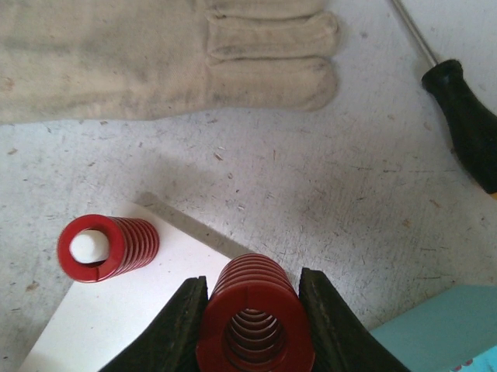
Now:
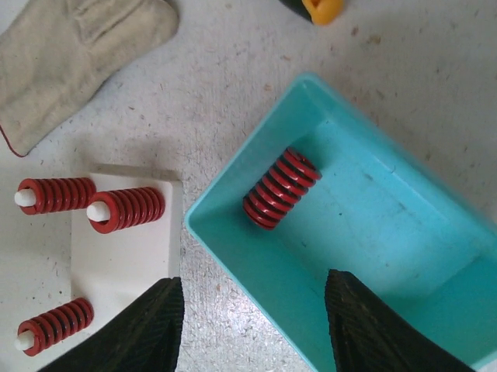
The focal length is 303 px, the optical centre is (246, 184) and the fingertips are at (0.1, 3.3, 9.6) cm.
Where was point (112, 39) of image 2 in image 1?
[248, 72]
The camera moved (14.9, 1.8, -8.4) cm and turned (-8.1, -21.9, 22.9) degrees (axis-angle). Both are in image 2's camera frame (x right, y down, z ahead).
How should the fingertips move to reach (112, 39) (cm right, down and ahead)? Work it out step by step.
Same point in image 1: (248, 72)
Lens distortion: small
Without the rotation = (248, 72) rotated by (8.1, 21.9, -22.9) degrees = (310, -2)
Disparity in x = 310 - 112 = 198 px
Pixels from centre = 310 - 246 = 64 px
Depth = (focal length * move right - pixels from centre * move ahead) / disparity = (303 * 14.9 - 64 * (-8.4)) / 198 = (4514.7 - (-537.6)) / 198 = 5052.3 / 198 = 25.5 cm
Right of the camera ≈ -11.4 cm
Down from the camera ≈ -12.4 cm
From the fingertips = (right, down, depth) - fingertips = (-11.4, -12.4, 25.5) - (0.1, 3.3, 9.6) = (-11.5, -15.7, 15.9) cm
Between the fingers? no
